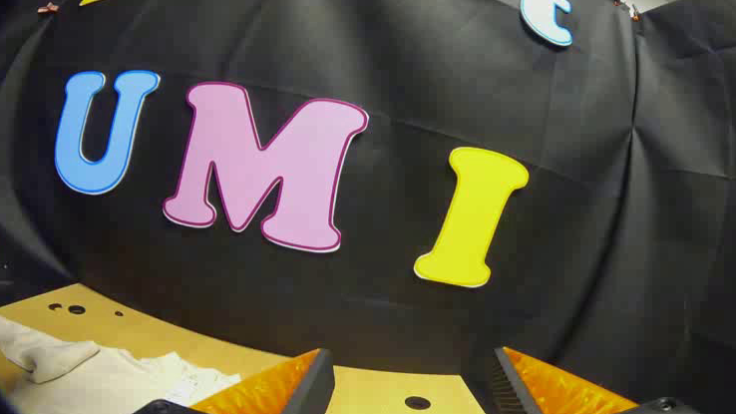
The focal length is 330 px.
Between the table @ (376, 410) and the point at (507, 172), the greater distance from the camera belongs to the point at (507, 172).
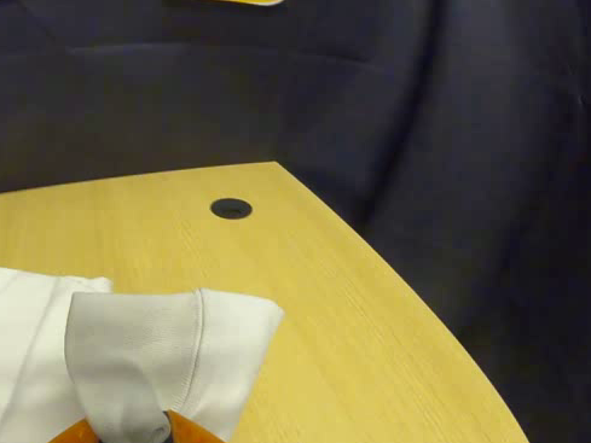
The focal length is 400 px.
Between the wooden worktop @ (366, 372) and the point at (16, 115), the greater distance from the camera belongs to the point at (16, 115).
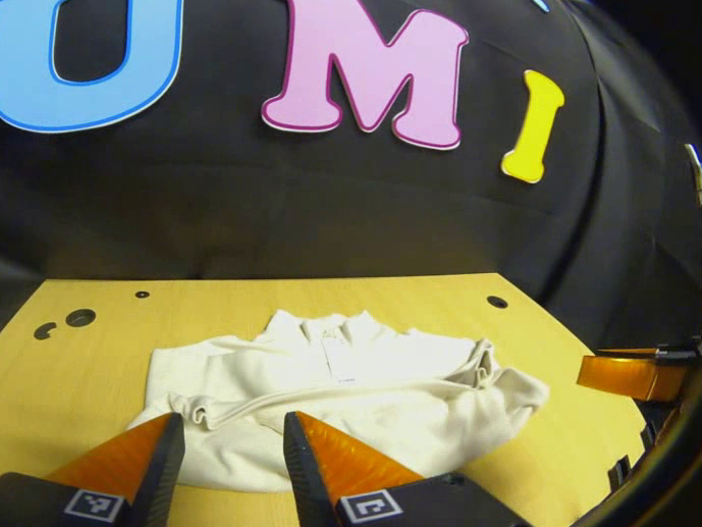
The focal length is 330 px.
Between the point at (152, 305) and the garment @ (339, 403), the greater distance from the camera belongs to the point at (152, 305).
